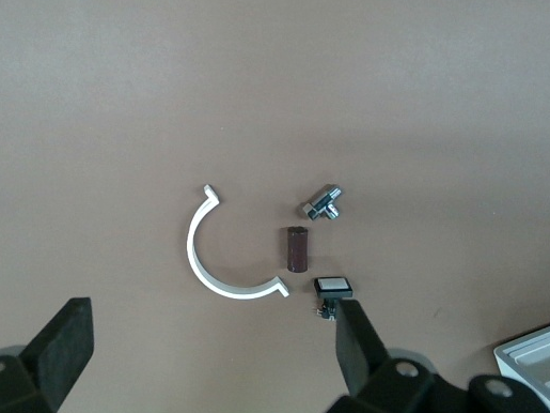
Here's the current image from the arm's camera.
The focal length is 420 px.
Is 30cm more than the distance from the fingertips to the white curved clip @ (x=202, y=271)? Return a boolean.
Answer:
False
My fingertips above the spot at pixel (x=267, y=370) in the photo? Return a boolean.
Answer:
True
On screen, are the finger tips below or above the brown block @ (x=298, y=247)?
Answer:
Below
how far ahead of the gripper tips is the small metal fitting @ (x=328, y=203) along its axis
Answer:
About 16.7in
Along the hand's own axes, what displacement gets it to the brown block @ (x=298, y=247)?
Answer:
Right by 3.6in / down by 3.6in / forward by 16.6in
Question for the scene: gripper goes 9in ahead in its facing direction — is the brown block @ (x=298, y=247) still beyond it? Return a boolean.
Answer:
True
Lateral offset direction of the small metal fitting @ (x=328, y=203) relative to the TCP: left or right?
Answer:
Right
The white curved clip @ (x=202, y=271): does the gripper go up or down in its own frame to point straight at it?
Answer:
Down
